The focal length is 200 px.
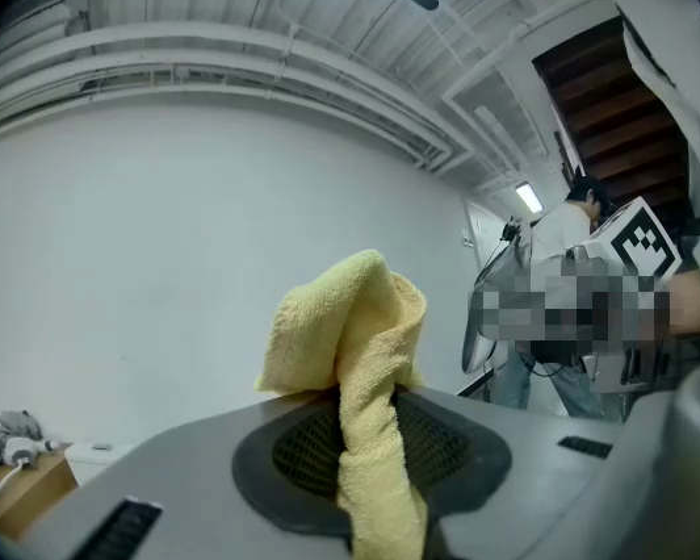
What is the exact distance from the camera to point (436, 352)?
1363 mm

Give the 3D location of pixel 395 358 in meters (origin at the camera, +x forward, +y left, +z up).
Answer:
(0.093, -0.023, -0.039)

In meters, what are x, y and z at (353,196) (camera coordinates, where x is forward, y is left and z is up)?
(1.312, -0.021, 0.573)

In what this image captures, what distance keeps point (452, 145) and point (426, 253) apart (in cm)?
113.3

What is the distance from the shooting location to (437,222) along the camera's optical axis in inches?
67.76

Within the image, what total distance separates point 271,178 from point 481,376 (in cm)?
238.8

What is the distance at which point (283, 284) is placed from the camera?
97.4 cm

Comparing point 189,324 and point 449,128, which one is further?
point 449,128

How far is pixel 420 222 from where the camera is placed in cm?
159.5

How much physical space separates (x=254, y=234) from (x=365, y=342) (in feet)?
3.368

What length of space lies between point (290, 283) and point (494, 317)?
95.0cm

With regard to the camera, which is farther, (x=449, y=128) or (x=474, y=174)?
(x=474, y=174)

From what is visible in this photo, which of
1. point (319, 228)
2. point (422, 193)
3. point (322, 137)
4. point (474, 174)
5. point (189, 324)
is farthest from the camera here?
point (474, 174)

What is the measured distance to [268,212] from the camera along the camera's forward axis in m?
1.014

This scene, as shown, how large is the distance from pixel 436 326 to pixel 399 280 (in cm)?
149.8

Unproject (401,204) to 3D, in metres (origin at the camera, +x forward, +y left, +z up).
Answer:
(1.528, -0.408, 0.619)

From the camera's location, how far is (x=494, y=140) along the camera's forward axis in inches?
56.68

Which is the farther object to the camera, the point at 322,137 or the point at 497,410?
the point at 322,137

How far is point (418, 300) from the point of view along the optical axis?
0.361 ft

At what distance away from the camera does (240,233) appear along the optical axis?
0.925 meters

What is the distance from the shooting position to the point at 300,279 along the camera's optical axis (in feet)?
3.348

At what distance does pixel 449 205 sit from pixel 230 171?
198.6 cm

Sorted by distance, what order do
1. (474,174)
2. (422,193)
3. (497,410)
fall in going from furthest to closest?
(474,174)
(422,193)
(497,410)
